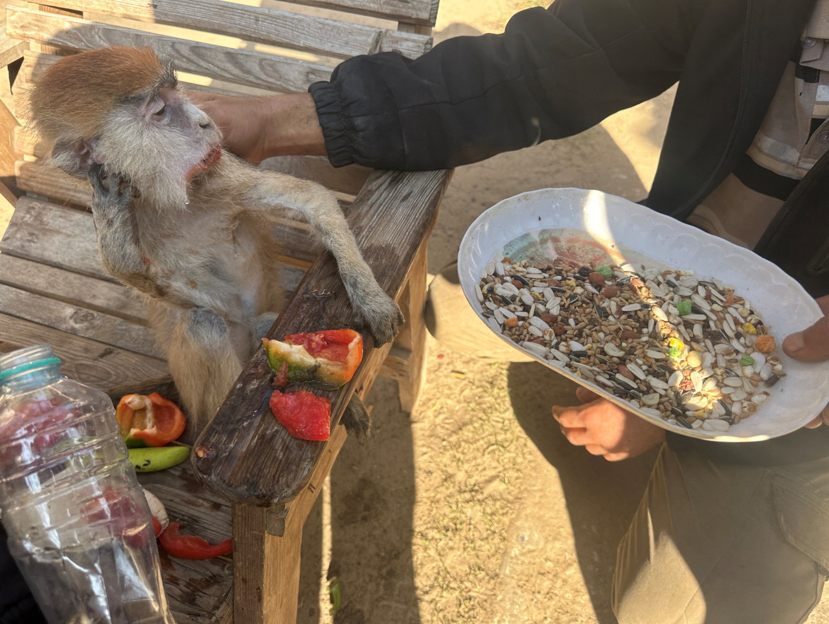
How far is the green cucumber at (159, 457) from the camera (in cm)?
63.9
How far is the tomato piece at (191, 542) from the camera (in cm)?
56.4
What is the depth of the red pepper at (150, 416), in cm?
68.3
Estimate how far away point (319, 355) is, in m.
0.471
